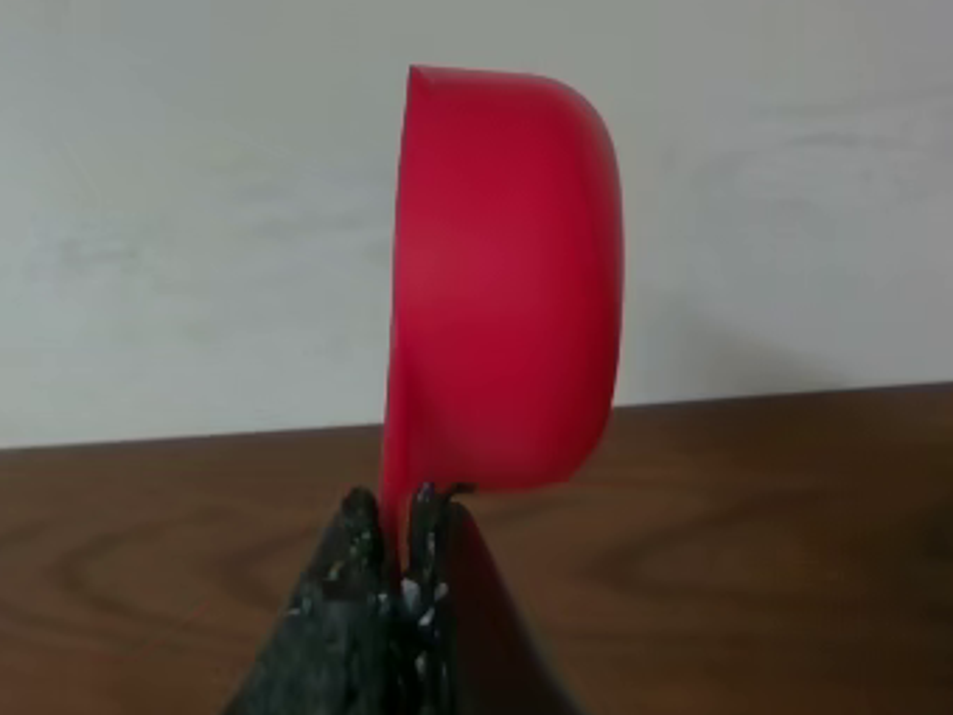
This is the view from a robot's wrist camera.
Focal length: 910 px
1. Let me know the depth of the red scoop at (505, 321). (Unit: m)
0.093 m.
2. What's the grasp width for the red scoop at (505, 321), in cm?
2.4 cm.
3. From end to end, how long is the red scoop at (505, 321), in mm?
47 mm.
